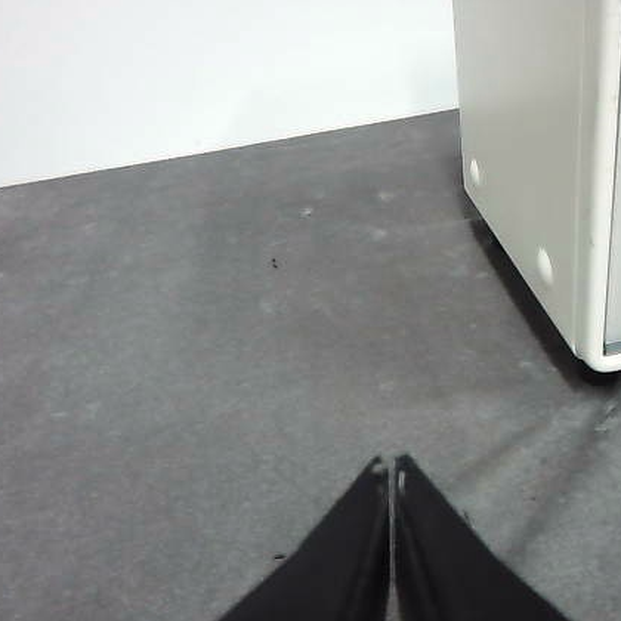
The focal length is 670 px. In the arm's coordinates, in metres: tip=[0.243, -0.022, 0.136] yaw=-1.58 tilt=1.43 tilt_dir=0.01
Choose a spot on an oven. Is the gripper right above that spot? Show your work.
Oven: at (530, 153)
Spot straight below the gripper: below the picture
Offset right in the picture ≈ 0.060 m
Offset up in the picture ≈ 0.201 m
Picture right, in the arm's axes = (cos(yaw), sin(yaw)) = (cos(-1.58), sin(-1.58)) = (-0.009, -1.000)
Picture up, in the arm's axes = (-sin(yaw), cos(yaw)) = (1.000, -0.009)
Move = offset right × picture right + offset up × picture up = 0.060 × (-0.009, -1.000) + 0.201 × (1.000, -0.009) = (0.200, -0.062) m
Target = tip + move = (0.243, -0.022) + (0.200, -0.062) = (0.443, -0.084) m
Distance to move = √(0.200² + (-0.062)²) = 0.209 m
Lined up (within 0.02 m)? 0.209 ≥ 0.02, so no
